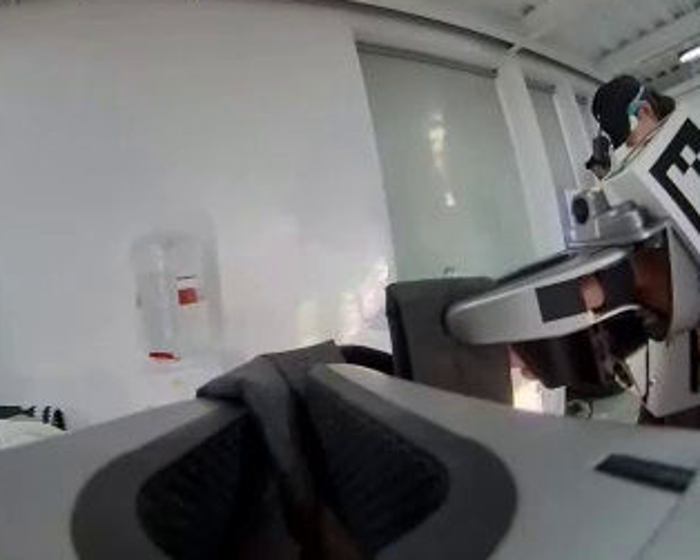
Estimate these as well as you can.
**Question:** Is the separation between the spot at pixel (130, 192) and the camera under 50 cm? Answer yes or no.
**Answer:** no

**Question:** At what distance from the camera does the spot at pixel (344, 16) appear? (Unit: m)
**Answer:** Maybe 1.739 m.

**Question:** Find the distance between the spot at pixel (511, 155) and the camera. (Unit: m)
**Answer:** Looks like 2.626 m.

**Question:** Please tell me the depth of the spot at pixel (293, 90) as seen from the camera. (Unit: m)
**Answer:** Somewhere near 1.546 m.

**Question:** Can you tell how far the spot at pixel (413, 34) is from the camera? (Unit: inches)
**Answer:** I'd say 78.1 in.

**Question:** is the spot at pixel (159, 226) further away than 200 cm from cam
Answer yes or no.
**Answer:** no

